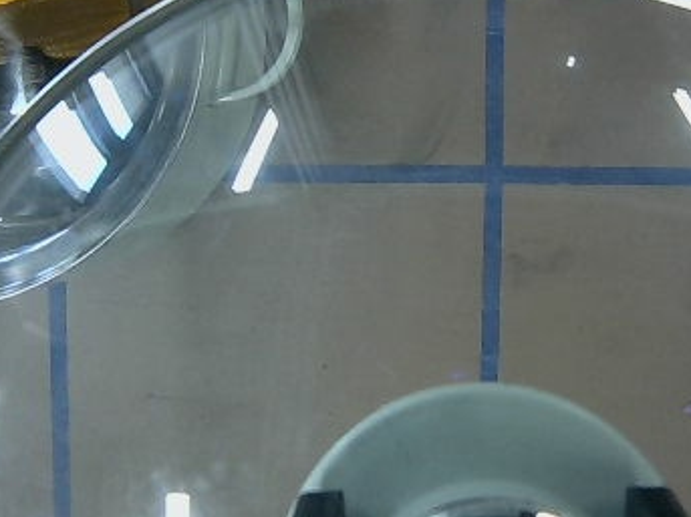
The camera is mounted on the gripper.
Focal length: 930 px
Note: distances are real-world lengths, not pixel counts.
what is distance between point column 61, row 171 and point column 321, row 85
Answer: roughly 215 millimetres
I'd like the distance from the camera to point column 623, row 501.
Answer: About 147 millimetres from the camera.
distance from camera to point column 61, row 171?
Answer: Roughly 209 millimetres.
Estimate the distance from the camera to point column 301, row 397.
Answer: Approximately 470 millimetres.
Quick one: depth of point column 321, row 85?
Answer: Around 410 millimetres.
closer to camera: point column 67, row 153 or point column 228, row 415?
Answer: Point column 67, row 153 is closest.
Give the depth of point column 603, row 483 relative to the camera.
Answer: Depth: 148 millimetres.
